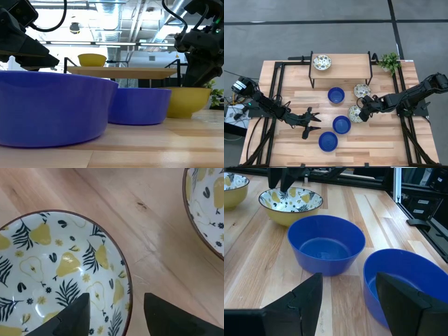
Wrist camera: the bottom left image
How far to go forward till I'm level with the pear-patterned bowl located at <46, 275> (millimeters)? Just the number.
51
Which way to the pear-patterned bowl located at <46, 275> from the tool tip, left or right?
left
